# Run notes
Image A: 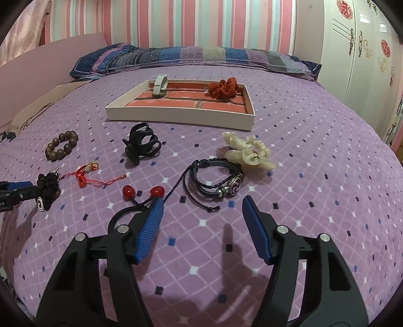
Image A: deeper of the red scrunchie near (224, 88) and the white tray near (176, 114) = red scrunchie
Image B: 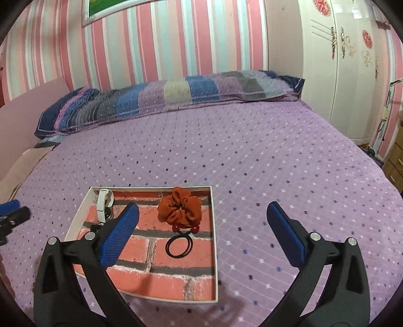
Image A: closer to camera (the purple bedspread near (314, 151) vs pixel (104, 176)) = pixel (104, 176)
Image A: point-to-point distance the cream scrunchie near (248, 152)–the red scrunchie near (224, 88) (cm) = 29.1
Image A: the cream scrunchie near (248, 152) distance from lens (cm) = 17.3
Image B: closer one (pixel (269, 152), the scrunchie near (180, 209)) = scrunchie near (180, 209)
